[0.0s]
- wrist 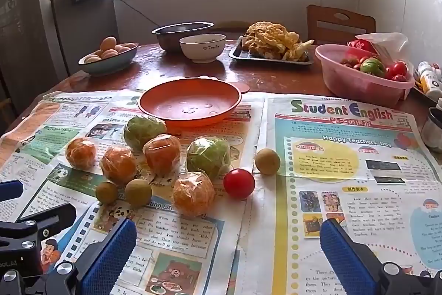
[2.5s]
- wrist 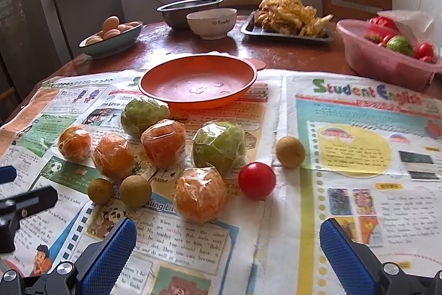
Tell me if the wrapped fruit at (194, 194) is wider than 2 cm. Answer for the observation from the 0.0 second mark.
Yes.
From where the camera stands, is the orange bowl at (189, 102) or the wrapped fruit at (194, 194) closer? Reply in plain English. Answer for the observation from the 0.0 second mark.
Out of the orange bowl at (189, 102) and the wrapped fruit at (194, 194), closest to the camera is the wrapped fruit.
